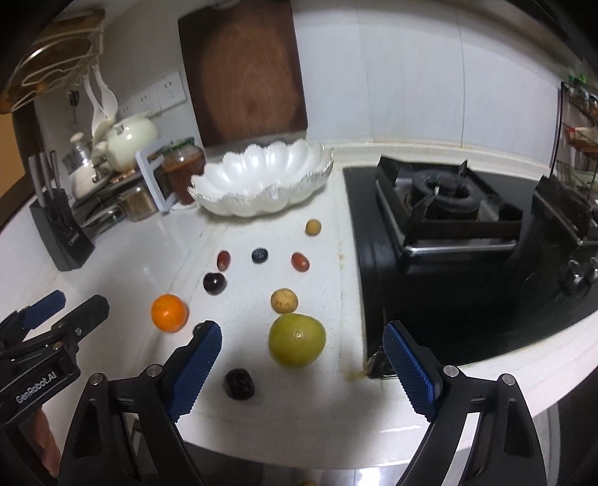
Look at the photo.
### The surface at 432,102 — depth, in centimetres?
39.3 centimeters

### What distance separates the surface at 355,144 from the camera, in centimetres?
49.9 centimeters

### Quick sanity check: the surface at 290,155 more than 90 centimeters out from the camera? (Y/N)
N

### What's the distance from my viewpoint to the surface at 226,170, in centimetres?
48.2 centimeters

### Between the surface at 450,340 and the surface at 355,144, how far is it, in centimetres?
47.7 centimeters

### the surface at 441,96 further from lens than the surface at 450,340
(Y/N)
Y

